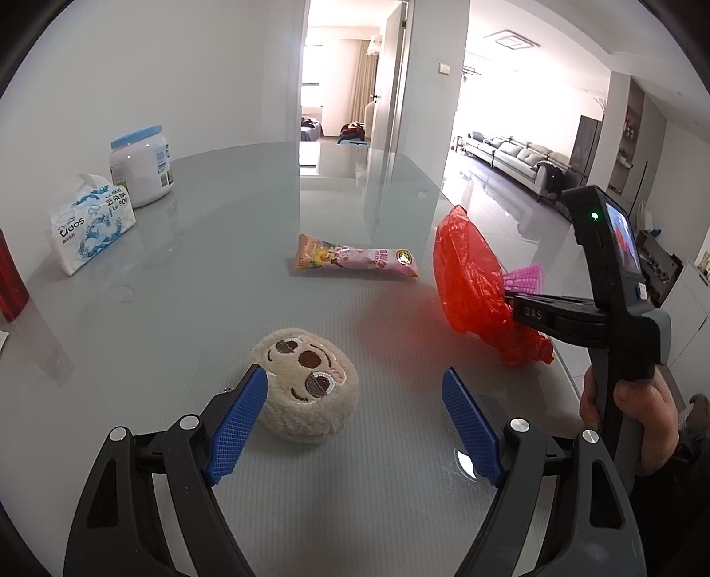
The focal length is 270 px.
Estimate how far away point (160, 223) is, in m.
0.360
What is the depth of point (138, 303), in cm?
22.4
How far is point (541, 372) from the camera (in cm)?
20.5
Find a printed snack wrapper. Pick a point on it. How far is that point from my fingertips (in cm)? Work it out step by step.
Where the fingertips would meet: at (354, 368), depth: about 13.1 cm
Printed snack wrapper: at (357, 262), depth: about 27.8 cm
Ahead = object depth - fingertip depth = 27.8 - 13.1 = 14.7 cm
Right of the fingertips: about 0.3 cm
Down from the fingertips: about -7.1 cm
Total distance = sqrt(ahead^2 + right^2 + down^2) = sqrt(14.7^2 + 0.3^2 + (-7.1)^2) = 16.3 cm
